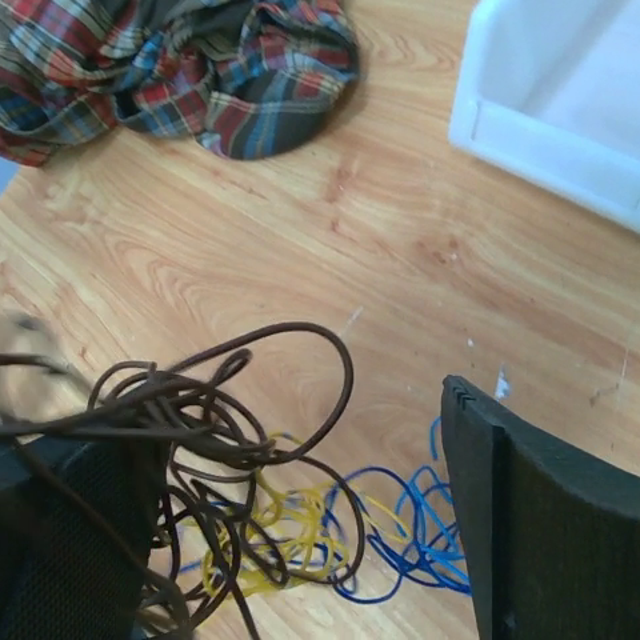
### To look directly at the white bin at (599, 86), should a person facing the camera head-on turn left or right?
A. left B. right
A. left

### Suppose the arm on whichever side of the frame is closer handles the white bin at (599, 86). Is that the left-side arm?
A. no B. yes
A. no

